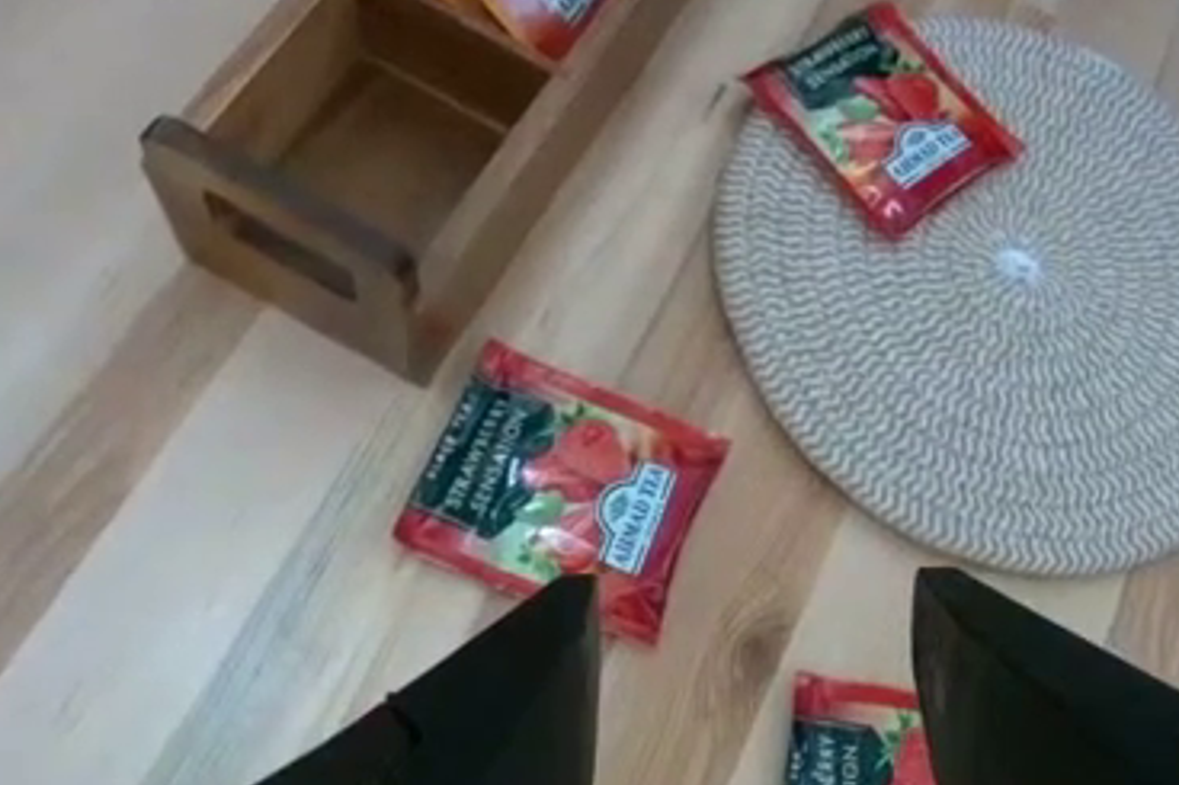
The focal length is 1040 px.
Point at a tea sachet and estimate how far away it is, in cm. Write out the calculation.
Location: (562, 485)
Endpoints: (440, 442), (680, 542)
Size in pixels = sqrt((680 - 440)^2 + (542 - 442)^2) = 260 px
Actual size: about 7.1 cm
Depth = focal length * actual size / size in pixels = 1040 * 7.1 / 260 = 28.4 cm
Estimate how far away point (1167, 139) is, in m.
0.364
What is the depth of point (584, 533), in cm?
28.3
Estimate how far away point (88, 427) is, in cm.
27.4
